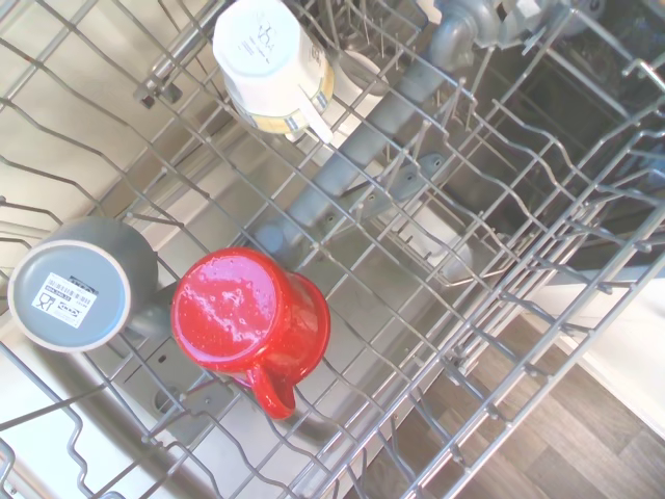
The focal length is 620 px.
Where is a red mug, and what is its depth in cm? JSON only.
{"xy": [250, 319], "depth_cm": 38.4}
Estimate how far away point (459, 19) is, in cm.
44.6
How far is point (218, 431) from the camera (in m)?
0.699
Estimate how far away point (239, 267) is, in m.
0.394
